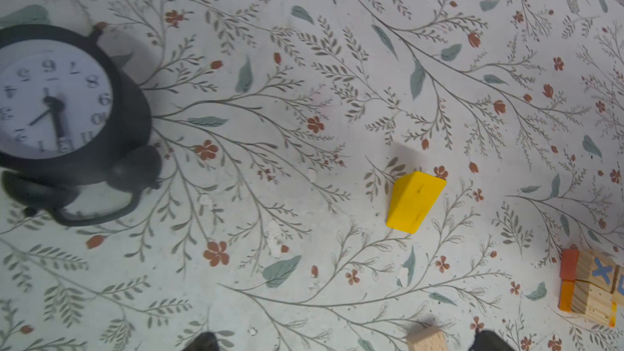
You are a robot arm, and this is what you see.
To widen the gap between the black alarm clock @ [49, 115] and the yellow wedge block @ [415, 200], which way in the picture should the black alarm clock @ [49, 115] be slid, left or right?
left
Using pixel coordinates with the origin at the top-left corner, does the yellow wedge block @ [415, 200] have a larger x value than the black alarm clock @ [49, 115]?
yes
